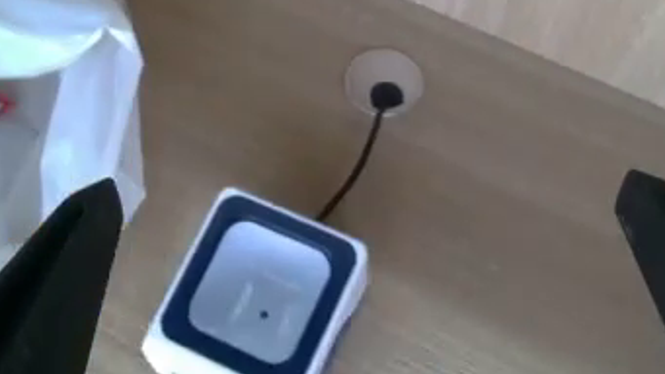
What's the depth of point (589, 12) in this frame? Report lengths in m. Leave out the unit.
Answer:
0.445
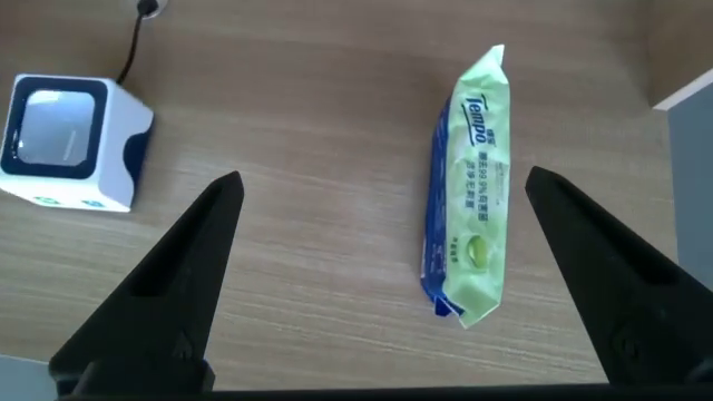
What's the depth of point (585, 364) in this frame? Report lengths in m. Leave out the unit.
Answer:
0.316
